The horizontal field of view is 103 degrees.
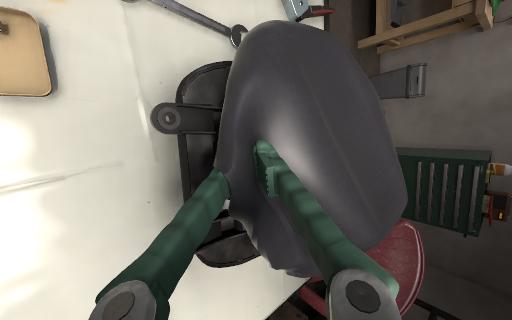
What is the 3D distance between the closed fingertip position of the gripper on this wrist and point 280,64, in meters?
0.090

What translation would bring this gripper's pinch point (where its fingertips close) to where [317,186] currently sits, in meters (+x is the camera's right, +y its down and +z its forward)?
(0.062, 0.028, 0.023)

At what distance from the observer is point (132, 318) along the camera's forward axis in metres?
0.063

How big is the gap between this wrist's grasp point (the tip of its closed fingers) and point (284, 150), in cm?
3.3

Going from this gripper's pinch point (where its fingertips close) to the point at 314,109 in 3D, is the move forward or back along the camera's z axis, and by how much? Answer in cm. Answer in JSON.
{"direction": "forward", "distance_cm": 2.6}

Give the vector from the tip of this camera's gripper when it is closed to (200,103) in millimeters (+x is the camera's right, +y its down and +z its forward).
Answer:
(-57, -59, 49)

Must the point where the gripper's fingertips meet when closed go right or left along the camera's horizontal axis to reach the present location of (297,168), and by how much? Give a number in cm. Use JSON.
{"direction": "right", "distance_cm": 4.2}

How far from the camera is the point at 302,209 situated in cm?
10.2

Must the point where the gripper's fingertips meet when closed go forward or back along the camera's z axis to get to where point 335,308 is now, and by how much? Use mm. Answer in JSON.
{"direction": "back", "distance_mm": 117}

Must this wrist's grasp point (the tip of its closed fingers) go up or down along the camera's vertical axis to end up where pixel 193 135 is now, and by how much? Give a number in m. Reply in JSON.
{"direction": "up", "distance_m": 0.024}

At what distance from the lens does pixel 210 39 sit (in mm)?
318

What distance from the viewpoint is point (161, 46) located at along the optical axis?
0.276 meters

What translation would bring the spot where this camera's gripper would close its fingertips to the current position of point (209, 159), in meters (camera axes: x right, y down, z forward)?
(-0.050, 0.002, 0.060)

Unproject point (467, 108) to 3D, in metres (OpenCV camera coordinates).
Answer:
(2.036, -0.496, 1.993)

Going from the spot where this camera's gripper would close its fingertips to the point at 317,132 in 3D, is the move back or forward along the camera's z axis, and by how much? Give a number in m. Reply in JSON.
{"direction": "forward", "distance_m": 0.023}

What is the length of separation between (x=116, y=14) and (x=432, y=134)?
9.418ft

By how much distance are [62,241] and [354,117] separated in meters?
0.408

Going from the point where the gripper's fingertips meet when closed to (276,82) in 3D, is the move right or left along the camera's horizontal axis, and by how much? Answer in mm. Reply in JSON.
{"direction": "right", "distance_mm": 21}

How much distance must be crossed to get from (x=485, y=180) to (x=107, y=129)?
2.495 m

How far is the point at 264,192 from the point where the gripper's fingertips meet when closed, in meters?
0.043
